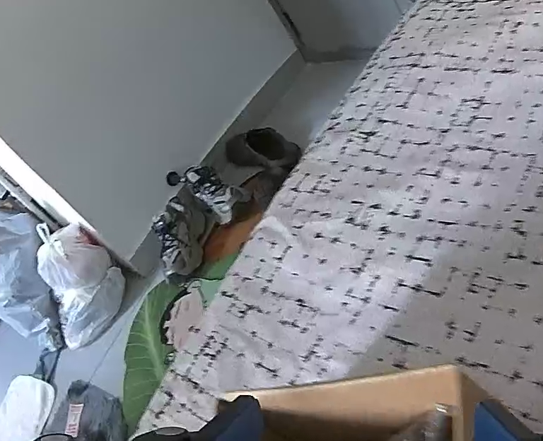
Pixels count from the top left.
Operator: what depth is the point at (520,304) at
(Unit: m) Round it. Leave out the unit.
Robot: 0.33
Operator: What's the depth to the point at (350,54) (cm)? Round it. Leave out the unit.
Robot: 166
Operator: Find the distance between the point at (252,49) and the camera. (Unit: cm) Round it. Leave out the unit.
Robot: 166
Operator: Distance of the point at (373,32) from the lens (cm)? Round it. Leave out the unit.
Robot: 153
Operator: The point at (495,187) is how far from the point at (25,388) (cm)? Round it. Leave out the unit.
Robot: 150
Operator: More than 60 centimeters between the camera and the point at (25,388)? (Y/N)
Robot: Y
